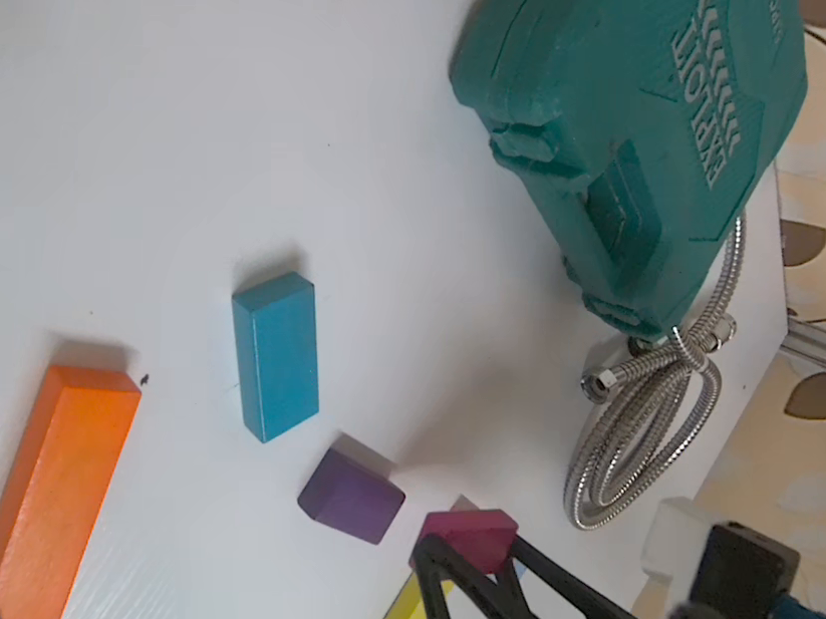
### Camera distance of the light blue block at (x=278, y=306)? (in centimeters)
Around 25 cm.

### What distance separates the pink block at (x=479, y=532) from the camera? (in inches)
Roughly 14 in from the viewpoint.

